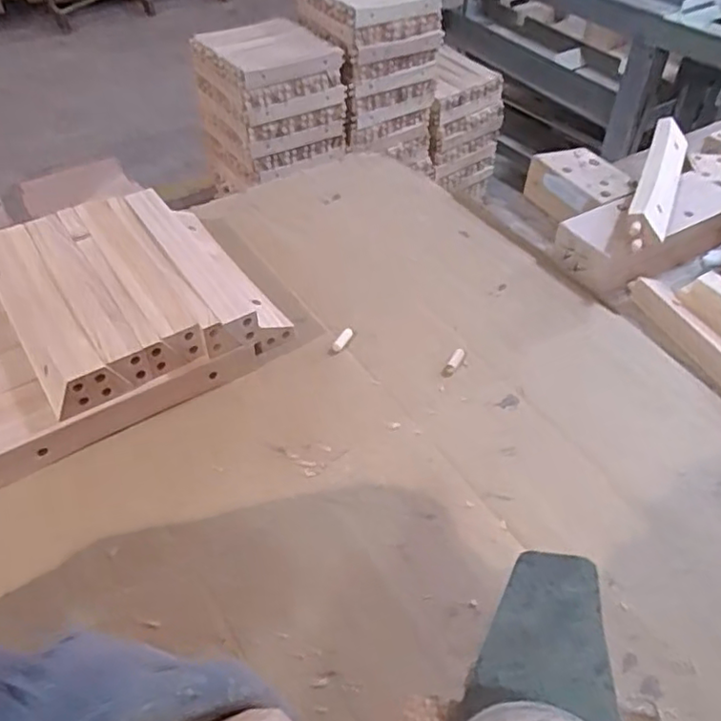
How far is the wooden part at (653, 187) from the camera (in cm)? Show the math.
Opposite edges: (664, 117), (633, 244)
Real span: about 15.9 cm
Span in pixels = sqrt((664 - 633)^2 + (244 - 117)^2) = 131 px
Focal length: about 630 px
Distance = focal length * real span / span in pixels = 630 * 15.9 / 131 = 76.5 cm
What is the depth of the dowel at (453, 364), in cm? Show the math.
Opposite edges: (463, 349), (443, 376)
Real span: about 3.5 cm
Span in pixels = sqrt((463 - 443)^2 + (376 - 349)^2) = 34 px
Distance = focal length * real span / span in pixels = 630 * 3.5 / 34 = 64.9 cm
